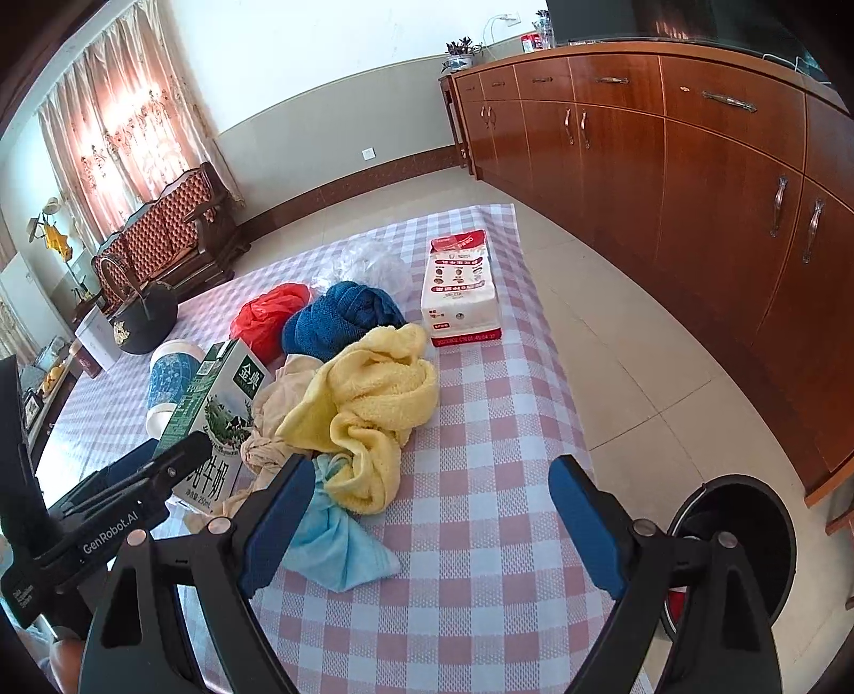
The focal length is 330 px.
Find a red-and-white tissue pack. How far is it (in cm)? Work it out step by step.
Pixel: (461, 288)
Edge pixels: (421, 297), (494, 283)
Span in pixels = √((494 − 421)² + (297 − 283)²) = 74 px
Physical span ≈ 5.1 cm
Distance from the camera = focal length × physical span / span in pixels = 330 × 5.1 / 74 = 22.7 cm
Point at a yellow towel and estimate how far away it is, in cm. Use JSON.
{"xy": [373, 405], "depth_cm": 15.8}
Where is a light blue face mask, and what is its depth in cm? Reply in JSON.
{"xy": [341, 544], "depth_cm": 13.5}
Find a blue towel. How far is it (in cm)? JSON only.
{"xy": [341, 315], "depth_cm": 23.3}
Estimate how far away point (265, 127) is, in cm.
171.4
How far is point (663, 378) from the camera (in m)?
0.66
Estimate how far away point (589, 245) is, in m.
1.08
